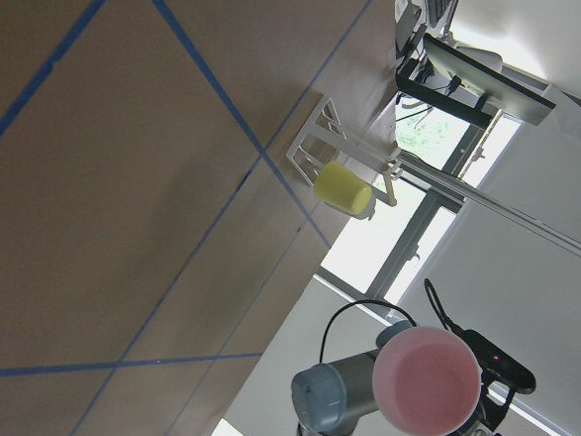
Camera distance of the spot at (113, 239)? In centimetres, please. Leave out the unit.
54.2
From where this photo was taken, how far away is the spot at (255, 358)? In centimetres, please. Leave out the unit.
143.1
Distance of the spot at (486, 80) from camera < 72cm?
no
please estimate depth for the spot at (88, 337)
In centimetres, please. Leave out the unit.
60.8
